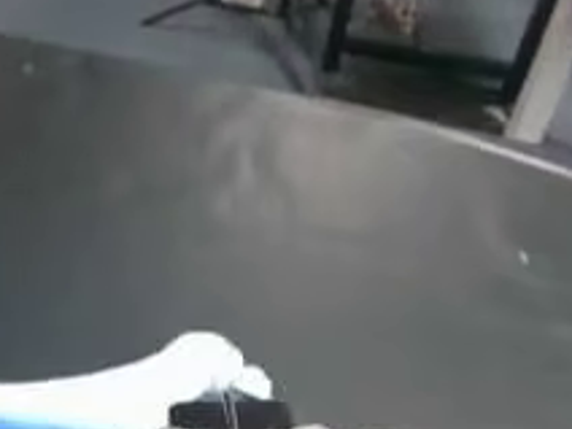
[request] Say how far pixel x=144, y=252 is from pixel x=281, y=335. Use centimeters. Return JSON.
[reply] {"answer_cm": 7.2}
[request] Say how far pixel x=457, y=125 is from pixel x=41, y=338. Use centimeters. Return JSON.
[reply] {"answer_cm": 196.5}
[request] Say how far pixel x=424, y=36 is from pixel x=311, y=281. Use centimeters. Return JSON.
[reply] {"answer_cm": 241.4}
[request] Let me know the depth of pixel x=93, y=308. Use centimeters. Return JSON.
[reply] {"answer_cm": 35.6}
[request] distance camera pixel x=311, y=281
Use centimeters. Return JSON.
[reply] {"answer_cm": 40.0}
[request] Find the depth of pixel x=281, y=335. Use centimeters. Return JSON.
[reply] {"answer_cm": 36.9}
